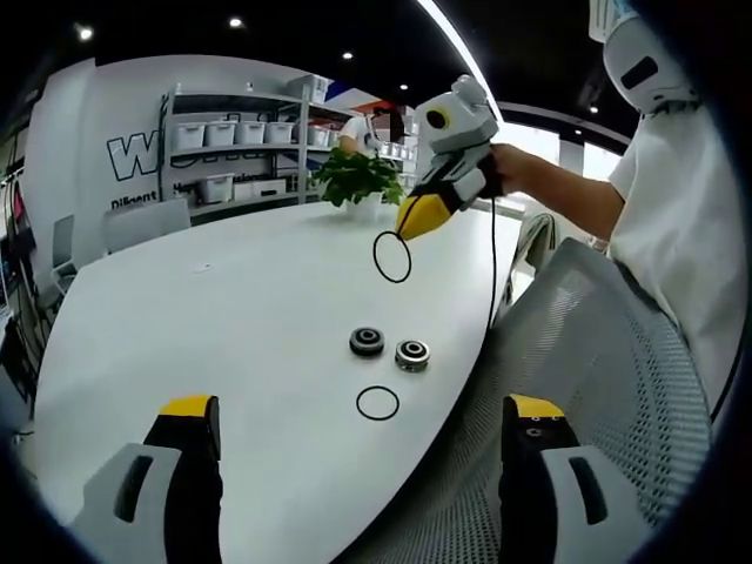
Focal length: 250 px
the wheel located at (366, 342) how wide about 4.1 centimeters
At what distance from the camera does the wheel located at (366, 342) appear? about 29.6 centimeters
